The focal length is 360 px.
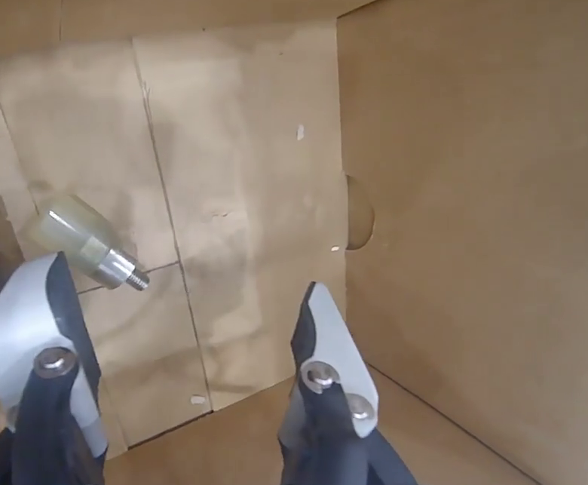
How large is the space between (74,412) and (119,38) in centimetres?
15.4

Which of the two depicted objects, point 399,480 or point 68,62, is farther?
point 68,62

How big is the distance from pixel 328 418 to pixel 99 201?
14.1 cm

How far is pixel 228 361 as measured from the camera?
22.5cm

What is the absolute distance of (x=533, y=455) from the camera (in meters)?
0.182

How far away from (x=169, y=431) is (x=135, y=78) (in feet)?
0.671

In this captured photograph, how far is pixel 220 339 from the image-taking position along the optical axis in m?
0.218

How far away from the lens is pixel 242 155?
0.658 feet

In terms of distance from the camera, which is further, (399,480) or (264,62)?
(264,62)

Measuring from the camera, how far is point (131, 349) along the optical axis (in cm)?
18.5

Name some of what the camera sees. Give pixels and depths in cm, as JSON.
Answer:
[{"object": "small capped bolt", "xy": [83, 244], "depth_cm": 15.2}, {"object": "open cardboard box", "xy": [495, 195], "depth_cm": 17.3}]

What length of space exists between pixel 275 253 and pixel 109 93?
12.5cm

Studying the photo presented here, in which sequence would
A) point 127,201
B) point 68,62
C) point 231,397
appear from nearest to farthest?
point 68,62, point 127,201, point 231,397

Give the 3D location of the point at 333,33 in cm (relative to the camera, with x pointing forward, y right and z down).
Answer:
(21.6, 2.0, -11.2)

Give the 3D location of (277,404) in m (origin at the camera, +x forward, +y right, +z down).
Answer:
(0.236, -0.009, 0.108)

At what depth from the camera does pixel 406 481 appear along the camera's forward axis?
83mm

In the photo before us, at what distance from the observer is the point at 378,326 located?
0.252 metres

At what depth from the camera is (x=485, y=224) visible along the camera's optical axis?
17.8 centimetres
